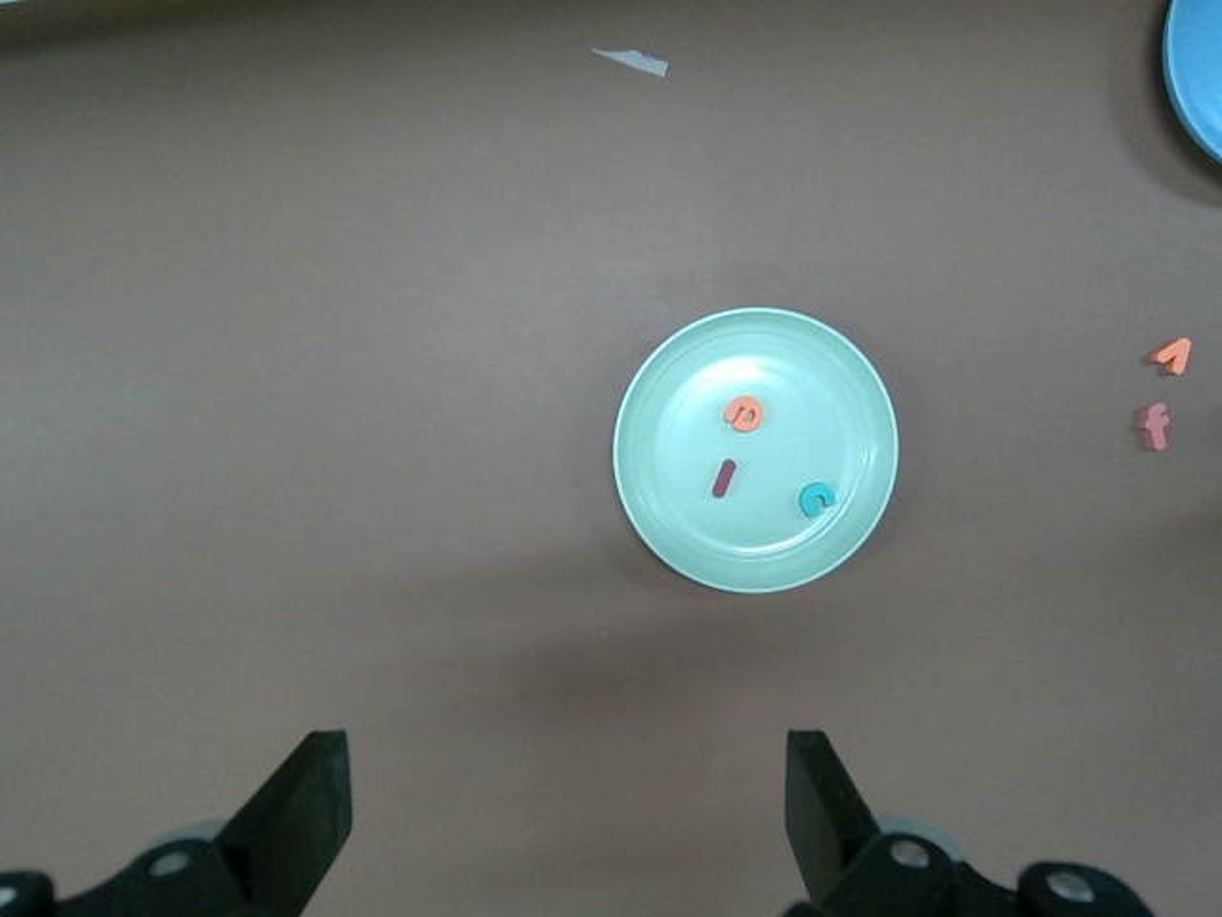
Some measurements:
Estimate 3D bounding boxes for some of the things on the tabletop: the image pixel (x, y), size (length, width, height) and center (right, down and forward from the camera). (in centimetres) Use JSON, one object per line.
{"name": "blue plate", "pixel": [755, 449], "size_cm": [19.3, 19.3, 2.1], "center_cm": [10.1, -0.5, 52.4]}

